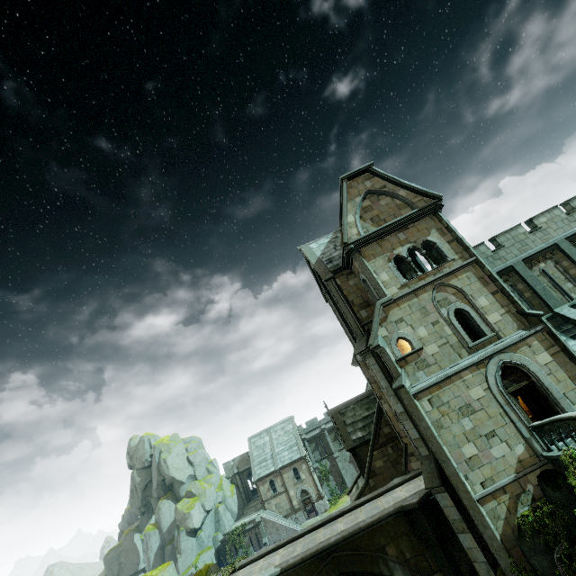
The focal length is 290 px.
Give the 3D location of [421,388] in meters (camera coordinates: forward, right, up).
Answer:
(13.83, 6.42, -4.82)

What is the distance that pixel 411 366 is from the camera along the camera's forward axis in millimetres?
14602

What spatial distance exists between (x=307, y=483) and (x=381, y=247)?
40369 mm

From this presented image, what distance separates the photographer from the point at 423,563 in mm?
13359

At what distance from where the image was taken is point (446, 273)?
1603 centimetres

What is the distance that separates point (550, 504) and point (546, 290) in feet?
37.4

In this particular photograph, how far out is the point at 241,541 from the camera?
3897 centimetres

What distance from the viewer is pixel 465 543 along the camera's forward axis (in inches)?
515

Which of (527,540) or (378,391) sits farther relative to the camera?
(378,391)

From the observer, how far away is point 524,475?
12.1 meters

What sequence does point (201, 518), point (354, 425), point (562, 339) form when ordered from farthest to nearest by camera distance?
1. point (201, 518)
2. point (354, 425)
3. point (562, 339)

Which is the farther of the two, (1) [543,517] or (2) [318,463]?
(2) [318,463]

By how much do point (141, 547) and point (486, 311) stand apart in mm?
73873

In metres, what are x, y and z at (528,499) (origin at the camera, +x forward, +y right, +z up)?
(11.79, 9.85, -8.68)

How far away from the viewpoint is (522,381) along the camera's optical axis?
13492mm

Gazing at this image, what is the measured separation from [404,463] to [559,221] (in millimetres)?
18553

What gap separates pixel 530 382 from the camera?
1339 centimetres

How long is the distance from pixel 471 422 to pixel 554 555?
462 cm

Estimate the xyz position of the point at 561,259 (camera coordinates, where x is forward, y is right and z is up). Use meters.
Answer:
(17.97, 17.04, 1.77)

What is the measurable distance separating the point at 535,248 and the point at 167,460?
54.6 m

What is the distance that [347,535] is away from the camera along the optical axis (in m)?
14.1

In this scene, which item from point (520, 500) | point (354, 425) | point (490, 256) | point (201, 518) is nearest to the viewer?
point (520, 500)

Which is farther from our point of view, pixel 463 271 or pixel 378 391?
pixel 378 391
